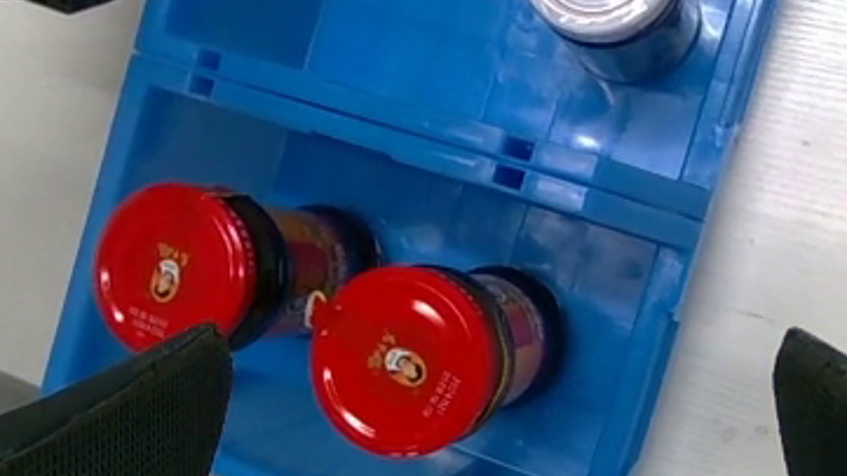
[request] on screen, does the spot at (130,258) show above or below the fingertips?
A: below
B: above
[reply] B: above
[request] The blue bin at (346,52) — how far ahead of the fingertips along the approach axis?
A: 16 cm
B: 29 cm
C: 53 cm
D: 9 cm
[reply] B: 29 cm
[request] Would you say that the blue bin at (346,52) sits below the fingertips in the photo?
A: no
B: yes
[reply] A: no
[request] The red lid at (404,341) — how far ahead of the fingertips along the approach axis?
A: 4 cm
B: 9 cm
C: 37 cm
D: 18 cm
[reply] B: 9 cm
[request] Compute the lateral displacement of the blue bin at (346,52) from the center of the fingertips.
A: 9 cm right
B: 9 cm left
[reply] B: 9 cm left
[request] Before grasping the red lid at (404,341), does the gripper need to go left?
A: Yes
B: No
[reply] A: Yes
